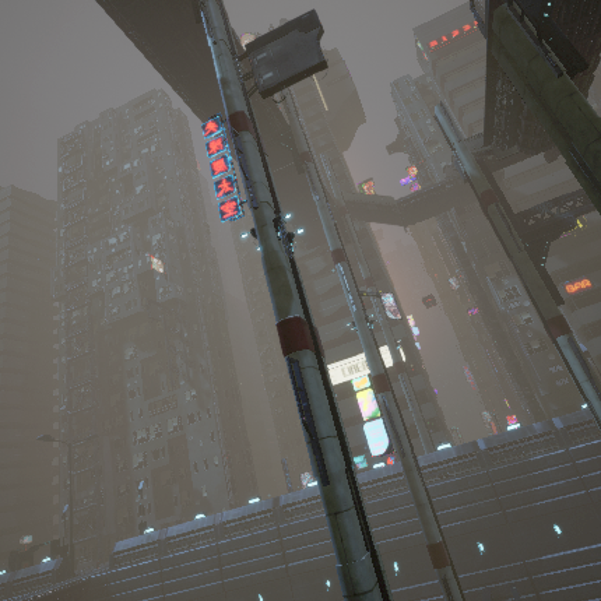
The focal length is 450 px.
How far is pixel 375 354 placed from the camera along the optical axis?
28.8 meters

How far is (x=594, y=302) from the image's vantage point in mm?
45558

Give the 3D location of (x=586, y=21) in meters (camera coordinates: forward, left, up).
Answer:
(17.09, -11.62, 11.40)

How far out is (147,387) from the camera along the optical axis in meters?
67.0

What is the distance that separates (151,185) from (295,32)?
62.2 metres

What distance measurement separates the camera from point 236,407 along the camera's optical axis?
68187 millimetres

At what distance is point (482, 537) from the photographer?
118 ft

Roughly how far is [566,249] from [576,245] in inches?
41.0

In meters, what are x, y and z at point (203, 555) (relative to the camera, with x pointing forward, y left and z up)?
(42.44, 8.67, -22.13)

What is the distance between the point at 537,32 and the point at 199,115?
27.0 meters

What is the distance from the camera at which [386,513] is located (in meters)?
38.3

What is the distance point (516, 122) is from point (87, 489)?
2607 inches

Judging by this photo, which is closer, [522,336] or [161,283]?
[522,336]

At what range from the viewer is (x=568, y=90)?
13081 mm

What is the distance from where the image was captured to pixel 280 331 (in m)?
14.3

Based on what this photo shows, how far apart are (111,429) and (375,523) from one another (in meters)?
44.2

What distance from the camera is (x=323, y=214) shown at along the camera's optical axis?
32470mm

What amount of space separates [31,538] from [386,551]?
54383 millimetres

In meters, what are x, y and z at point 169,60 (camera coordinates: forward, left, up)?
(28.24, 8.83, 16.20)

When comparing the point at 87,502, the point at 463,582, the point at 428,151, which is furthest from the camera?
the point at 87,502

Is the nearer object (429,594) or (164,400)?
(429,594)

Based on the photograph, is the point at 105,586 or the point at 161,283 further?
the point at 161,283

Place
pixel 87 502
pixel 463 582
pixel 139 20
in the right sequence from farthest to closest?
pixel 87 502 > pixel 463 582 > pixel 139 20
